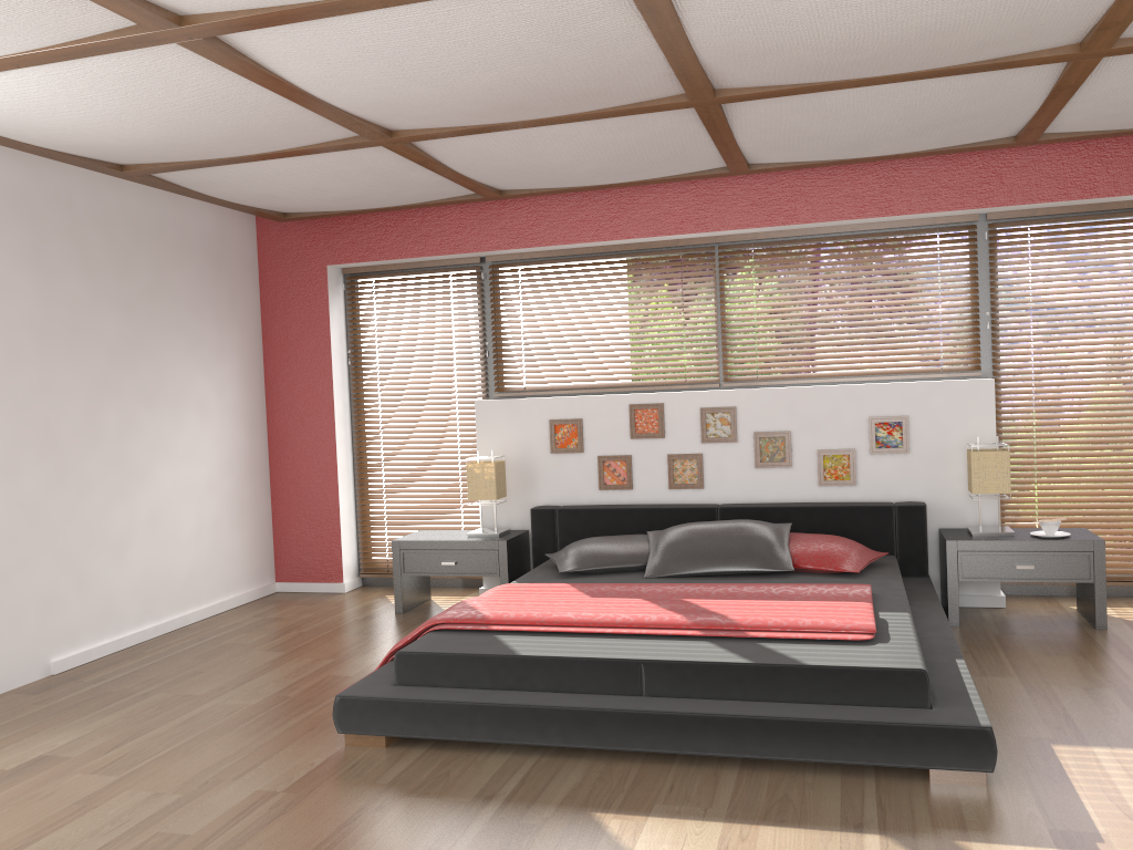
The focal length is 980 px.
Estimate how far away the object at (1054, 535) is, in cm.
479.3
